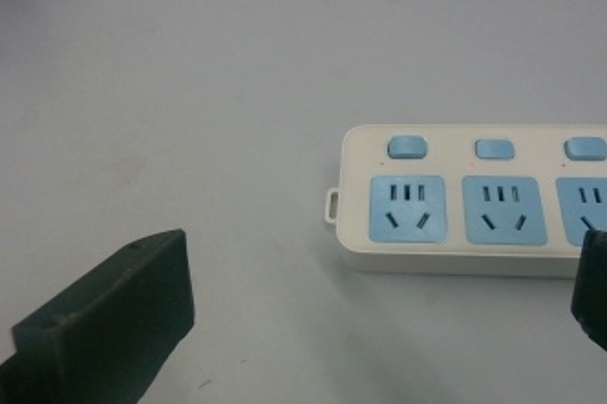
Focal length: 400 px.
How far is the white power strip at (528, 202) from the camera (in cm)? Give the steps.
Physical size ≈ 7.3 cm
Endpoints: (528, 274), (529, 126)
Apparent size = √((529 - 528)² + (274 - 126)²) = 148 px
Depth = focal length · physical size / apparent size = 400 · 7.3 / 148 = 19.7 cm
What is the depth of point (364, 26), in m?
0.28
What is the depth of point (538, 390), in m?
0.17
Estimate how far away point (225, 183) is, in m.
0.23
